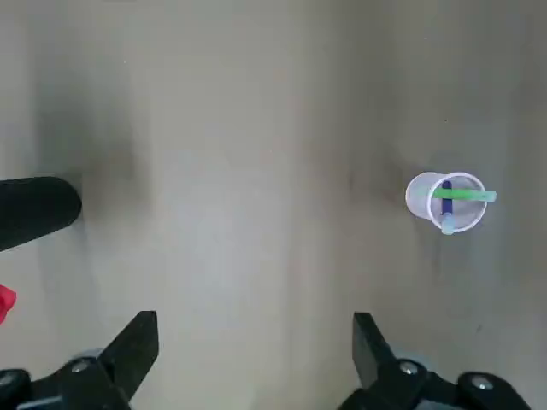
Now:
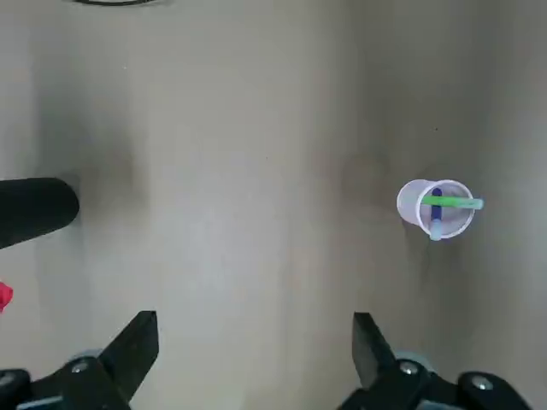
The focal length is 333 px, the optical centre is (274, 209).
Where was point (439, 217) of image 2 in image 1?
[450, 210]
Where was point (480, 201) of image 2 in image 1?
[493, 193]
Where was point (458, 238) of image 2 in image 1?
[469, 232]
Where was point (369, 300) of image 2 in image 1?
[375, 298]
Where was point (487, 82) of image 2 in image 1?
[498, 70]
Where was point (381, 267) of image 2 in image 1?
[390, 263]
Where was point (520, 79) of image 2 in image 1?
[532, 66]
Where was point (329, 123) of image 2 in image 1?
[335, 116]
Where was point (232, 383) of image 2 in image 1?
[240, 382]
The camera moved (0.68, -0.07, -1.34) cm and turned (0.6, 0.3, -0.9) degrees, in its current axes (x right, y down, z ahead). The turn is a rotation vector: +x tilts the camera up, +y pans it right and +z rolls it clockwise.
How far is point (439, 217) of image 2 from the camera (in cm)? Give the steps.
Same point in image 1: (450, 210)
Lens distortion: small
Without the rotation = (450, 210) rotated by (-0.6, -0.3, 0.9) degrees = (448, 216)
Disparity in x = 448 − 439 = 9 px, too small to triangulate
Depth by eye ≈ 54.0 cm
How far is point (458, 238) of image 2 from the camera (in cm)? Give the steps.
Same point in image 1: (469, 232)
Lens distortion: small
Without the rotation = (469, 232) rotated by (-0.6, -0.3, 0.9) degrees = (466, 238)
Disparity in x = 466 − 458 = 8 px, too small to triangulate
Depth by eye ≈ 61.2 cm
